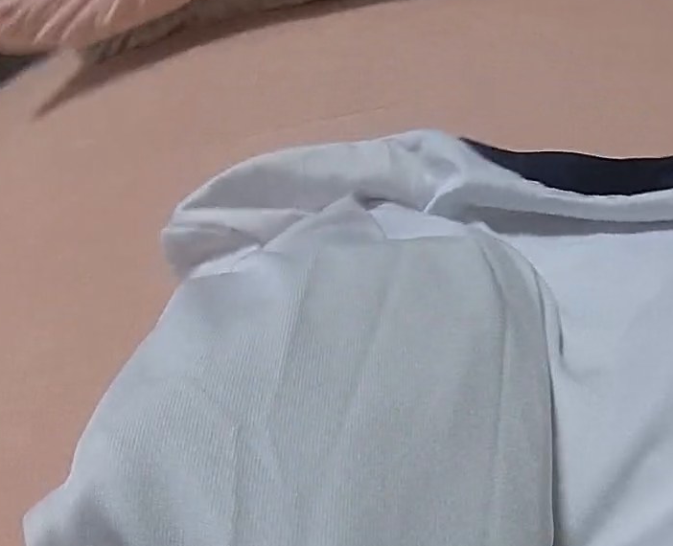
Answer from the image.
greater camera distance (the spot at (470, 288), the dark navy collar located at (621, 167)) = The dark navy collar located at (621, 167).
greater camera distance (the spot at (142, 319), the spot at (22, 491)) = The spot at (142, 319).
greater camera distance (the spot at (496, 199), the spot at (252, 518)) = The spot at (496, 199).
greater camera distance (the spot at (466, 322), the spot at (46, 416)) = The spot at (46, 416).
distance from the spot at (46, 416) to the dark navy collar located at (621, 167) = 240 mm.
